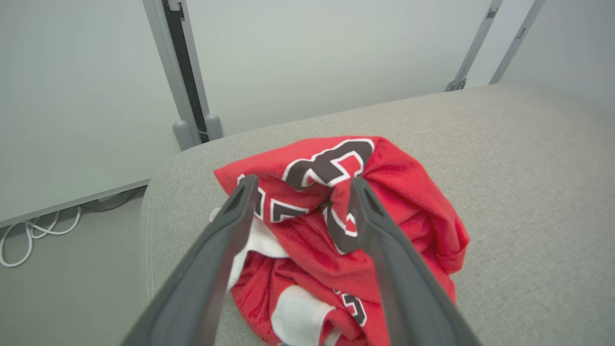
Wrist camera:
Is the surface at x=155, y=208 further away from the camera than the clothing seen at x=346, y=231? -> yes
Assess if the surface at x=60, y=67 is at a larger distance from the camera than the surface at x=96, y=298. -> no
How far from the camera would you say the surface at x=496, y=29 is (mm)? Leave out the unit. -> 836
